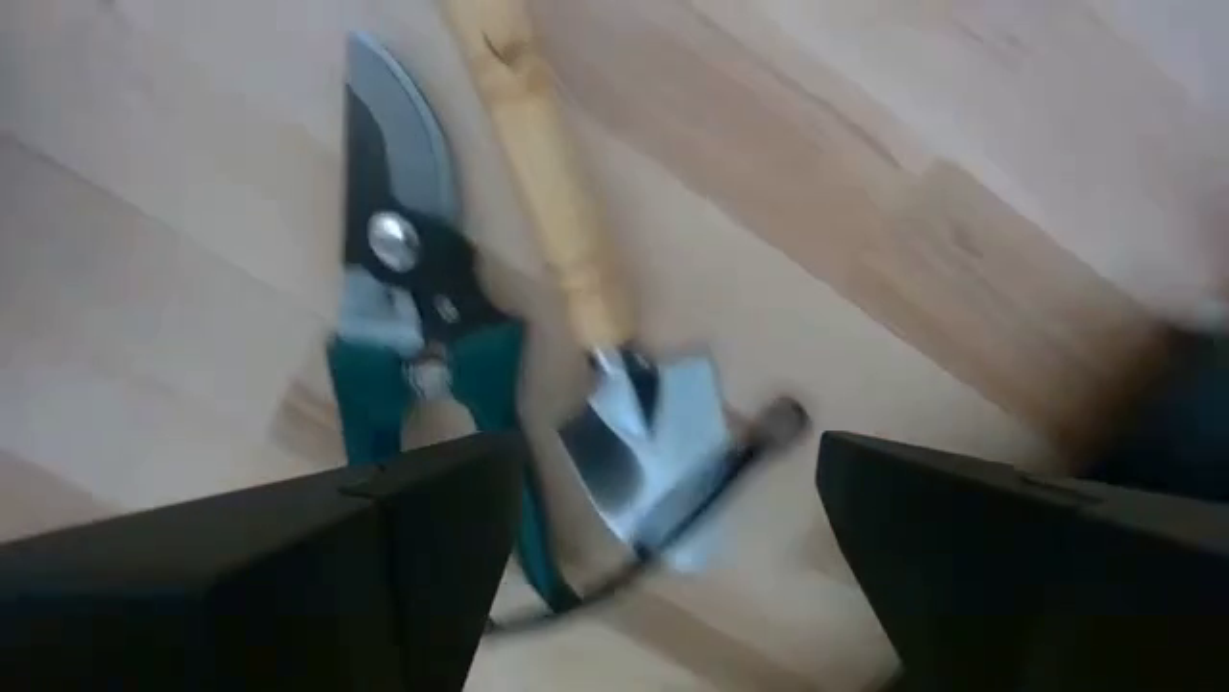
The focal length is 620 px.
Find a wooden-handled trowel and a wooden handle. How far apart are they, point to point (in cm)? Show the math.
Wooden-handled trowel: pixel (646, 433), depth ≈ 18.5 cm
Wooden handle: pixel (509, 70), depth ≈ 15.4 cm
Difference in the image plane ≈ 10.1 cm
Depth difference = 18.5 - 15.4 = 3.1 cm
Total distance = √(difference in the image plane² + depth difference²) = √(10.1² + 3.1²) = 10.6 cm
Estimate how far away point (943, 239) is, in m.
0.166
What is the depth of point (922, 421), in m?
0.181
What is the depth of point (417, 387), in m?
0.180
